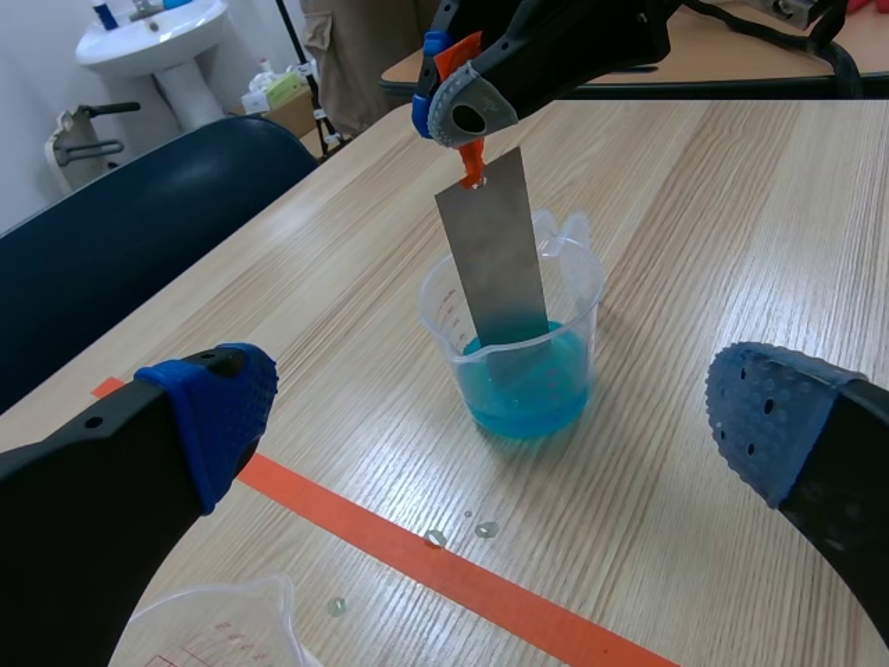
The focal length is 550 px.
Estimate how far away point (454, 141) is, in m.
0.190
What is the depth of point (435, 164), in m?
0.587
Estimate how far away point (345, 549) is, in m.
0.286
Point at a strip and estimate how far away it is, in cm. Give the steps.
Pixel: (578, 642)
Opposite edges: (443, 594), (462, 557)
Size in the image = √((462 - 443)² + (594 - 557)²) = 42 px
Real size ≈ 1.9 cm
Distance = focal length × real size / size in the image = 550 × 1.9 / 42 = 24.9 cm
